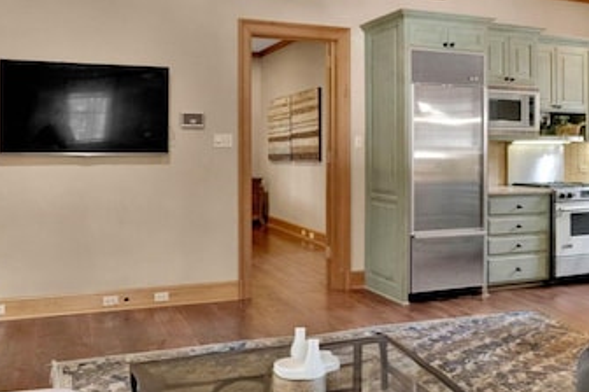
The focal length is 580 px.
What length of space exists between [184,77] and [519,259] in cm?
329

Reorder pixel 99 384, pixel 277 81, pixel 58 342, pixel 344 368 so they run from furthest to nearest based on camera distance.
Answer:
pixel 277 81 > pixel 58 342 > pixel 99 384 > pixel 344 368

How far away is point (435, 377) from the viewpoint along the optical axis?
2263 millimetres

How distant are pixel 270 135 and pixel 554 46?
447 cm

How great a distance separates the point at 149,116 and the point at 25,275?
147 centimetres

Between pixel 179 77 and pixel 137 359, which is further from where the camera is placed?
pixel 179 77

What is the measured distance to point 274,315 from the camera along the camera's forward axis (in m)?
4.35

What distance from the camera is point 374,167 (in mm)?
5126

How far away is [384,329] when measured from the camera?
396 centimetres

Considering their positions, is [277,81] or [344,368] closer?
[344,368]

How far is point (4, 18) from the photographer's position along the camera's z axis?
13.2 feet

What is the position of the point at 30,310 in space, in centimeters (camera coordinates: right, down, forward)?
(-191, 82, 425)

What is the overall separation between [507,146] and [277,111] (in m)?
3.77

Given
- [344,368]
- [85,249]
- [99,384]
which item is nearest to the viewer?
[344,368]

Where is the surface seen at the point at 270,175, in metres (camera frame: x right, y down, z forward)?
(-0.38, -0.33, 9.09)

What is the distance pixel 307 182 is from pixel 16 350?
470 cm

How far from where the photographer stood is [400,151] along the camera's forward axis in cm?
474

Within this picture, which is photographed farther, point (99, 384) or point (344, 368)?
point (99, 384)

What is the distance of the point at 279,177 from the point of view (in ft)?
28.6

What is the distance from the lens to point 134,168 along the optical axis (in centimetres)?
449

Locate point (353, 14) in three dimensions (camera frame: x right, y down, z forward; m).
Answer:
(0.52, -1.63, 5.07)

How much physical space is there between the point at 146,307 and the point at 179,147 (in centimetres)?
126

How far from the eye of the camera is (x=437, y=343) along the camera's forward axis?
12.2ft
